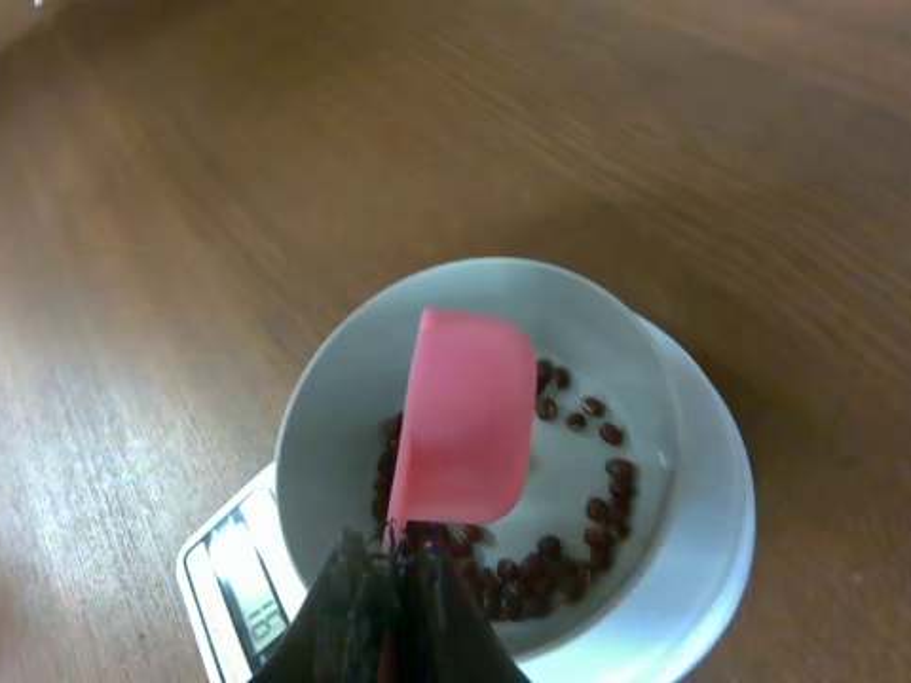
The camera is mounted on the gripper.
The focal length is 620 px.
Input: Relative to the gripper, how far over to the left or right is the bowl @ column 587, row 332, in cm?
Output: Maybe 5.8cm right.
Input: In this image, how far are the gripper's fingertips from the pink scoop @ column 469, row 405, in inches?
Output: The pink scoop @ column 469, row 405 is 1.1in away.
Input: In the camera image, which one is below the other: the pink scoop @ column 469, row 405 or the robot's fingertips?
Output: In the camera image, the robot's fingertips are below the pink scoop @ column 469, row 405.
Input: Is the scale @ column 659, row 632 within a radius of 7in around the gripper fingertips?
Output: yes
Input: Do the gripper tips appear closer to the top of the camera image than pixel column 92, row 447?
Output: No.
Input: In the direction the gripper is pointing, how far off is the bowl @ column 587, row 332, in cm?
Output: The bowl @ column 587, row 332: 10.8cm.
